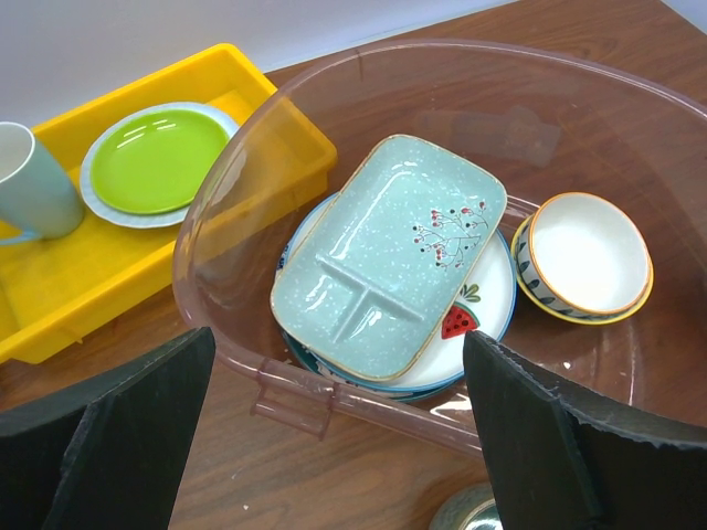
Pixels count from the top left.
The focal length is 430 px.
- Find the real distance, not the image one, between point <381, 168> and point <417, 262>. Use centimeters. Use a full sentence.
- From point <381, 168> to point <417, 262> it is 9.5 centimeters.
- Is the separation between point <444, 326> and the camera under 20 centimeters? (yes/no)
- No.
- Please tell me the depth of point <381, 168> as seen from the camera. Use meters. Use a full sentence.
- In camera coordinates, point <381, 168> has a depth of 0.403 meters.
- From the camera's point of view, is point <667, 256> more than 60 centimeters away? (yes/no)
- No.
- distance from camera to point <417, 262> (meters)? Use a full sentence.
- The camera is separated from point <417, 262> by 0.381 meters.
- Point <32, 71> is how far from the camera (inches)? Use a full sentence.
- The distance between the lens and point <32, 71> is 20.1 inches.
